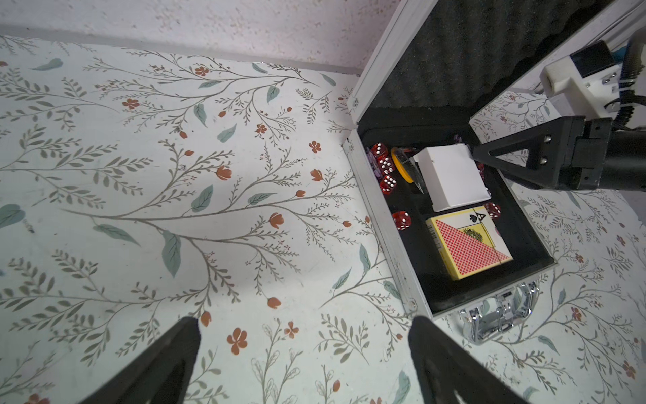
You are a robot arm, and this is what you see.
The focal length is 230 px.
Q: From the jaws, how far left or right is the lid at (454, 49)?
A: 14.7cm to the right.
Q: What is the forward (approach-axis) distance from the jaw tips to the lid at (454, 49)?
A: 20.6cm.
